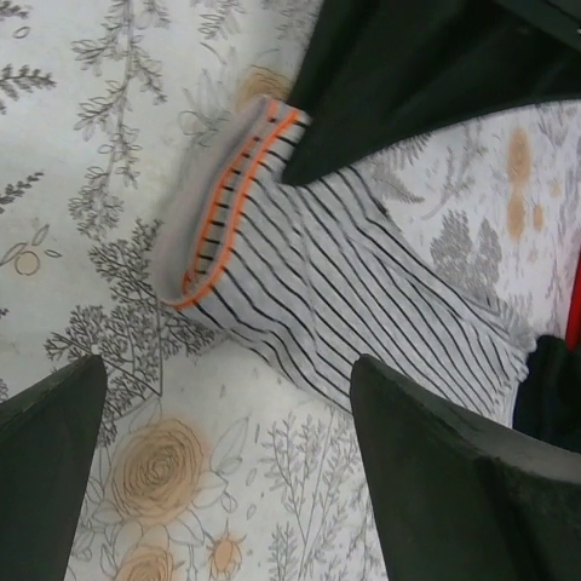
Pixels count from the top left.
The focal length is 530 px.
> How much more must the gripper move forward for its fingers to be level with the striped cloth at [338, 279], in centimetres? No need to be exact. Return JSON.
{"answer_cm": 6}
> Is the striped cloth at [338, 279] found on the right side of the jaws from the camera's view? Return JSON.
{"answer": true}
